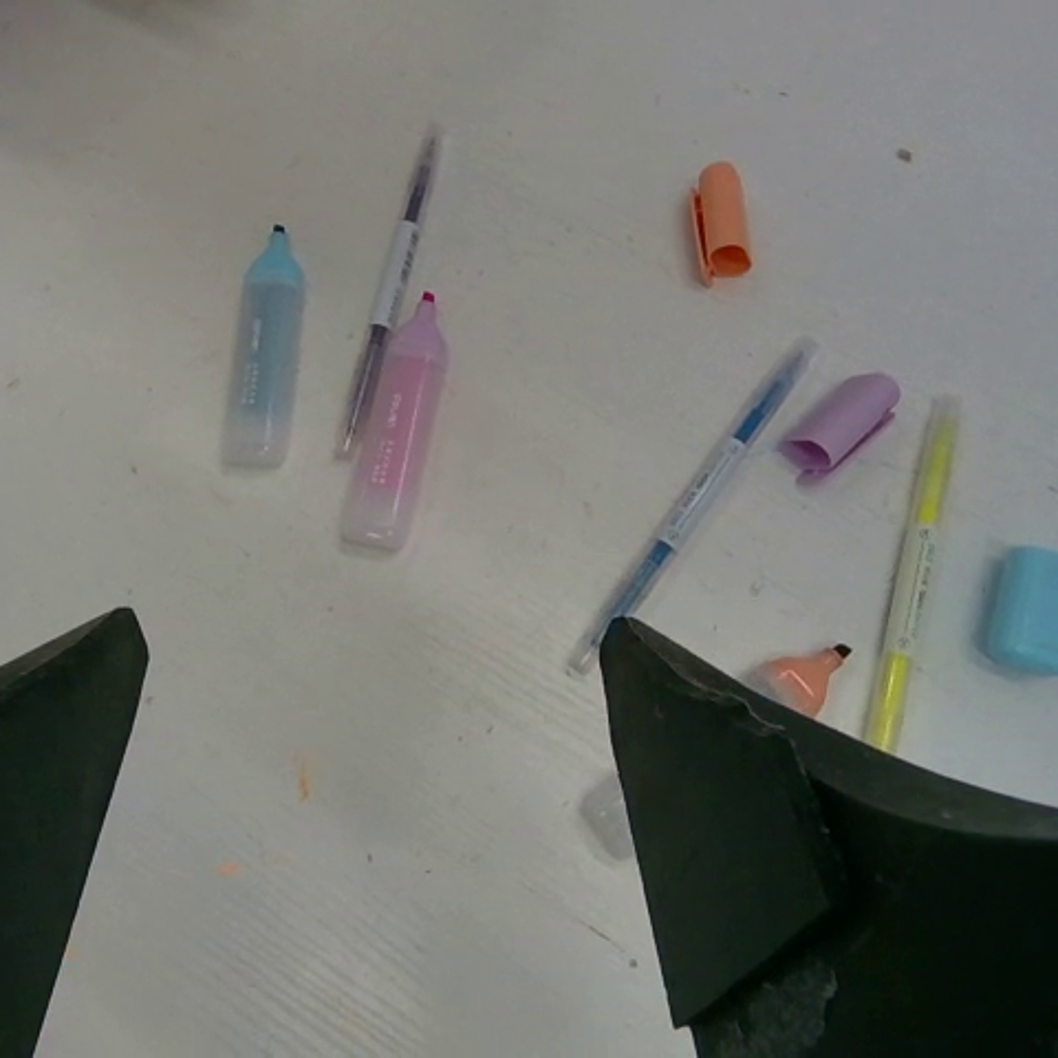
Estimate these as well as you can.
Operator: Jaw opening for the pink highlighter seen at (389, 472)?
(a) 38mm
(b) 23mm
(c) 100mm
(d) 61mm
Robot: b
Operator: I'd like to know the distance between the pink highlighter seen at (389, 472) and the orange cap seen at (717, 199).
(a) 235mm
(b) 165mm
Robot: b
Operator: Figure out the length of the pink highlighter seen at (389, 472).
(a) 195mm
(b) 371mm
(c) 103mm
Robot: c
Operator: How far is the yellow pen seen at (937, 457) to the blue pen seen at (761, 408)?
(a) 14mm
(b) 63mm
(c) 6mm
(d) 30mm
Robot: b
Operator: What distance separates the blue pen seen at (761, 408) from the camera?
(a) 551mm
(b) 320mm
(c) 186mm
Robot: b
